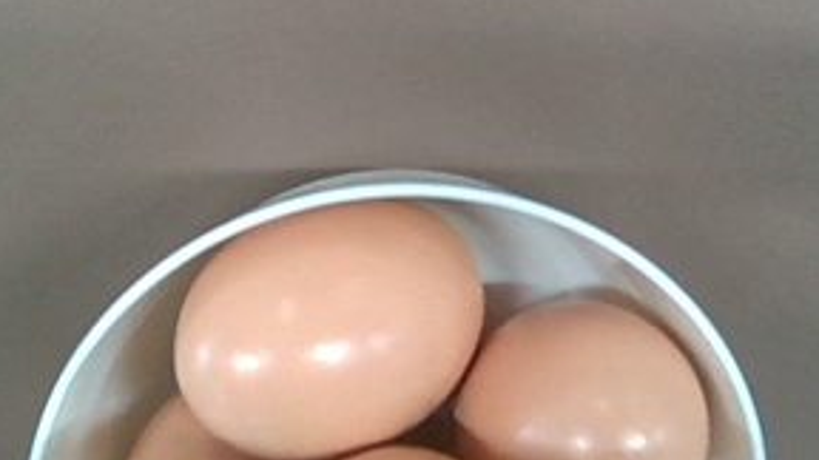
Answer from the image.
The egg @ (331, 322) lies at roughly 16.4 cm from the camera.
A grasp on the egg @ (331, 322) requires a jaw opening of about 4.9 cm.
